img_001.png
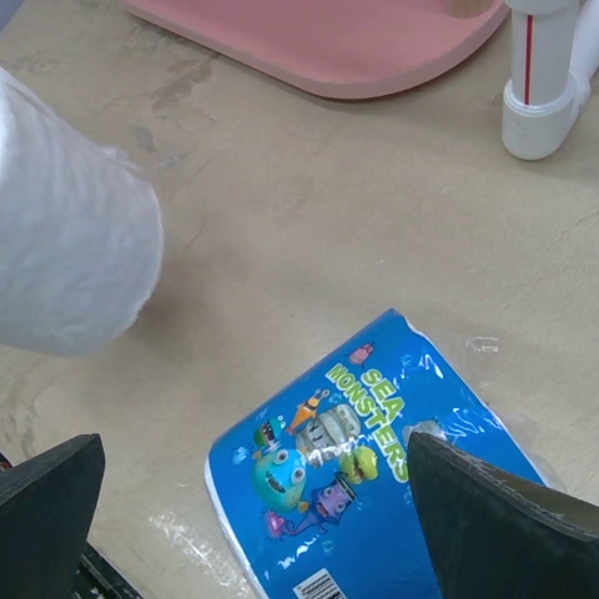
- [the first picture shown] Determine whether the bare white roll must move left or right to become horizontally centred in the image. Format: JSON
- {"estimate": "right"}
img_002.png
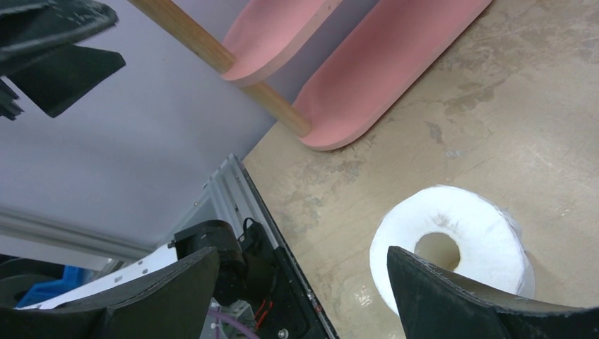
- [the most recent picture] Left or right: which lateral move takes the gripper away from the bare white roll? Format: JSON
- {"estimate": "left"}
